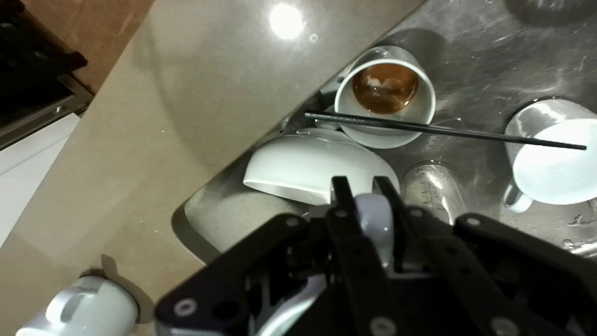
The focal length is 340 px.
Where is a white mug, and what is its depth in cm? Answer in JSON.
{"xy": [554, 180], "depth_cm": 31.0}
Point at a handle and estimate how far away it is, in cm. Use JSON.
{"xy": [517, 202], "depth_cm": 34.4}
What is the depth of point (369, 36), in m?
0.168
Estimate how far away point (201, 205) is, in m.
0.340
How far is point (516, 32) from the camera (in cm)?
31.8
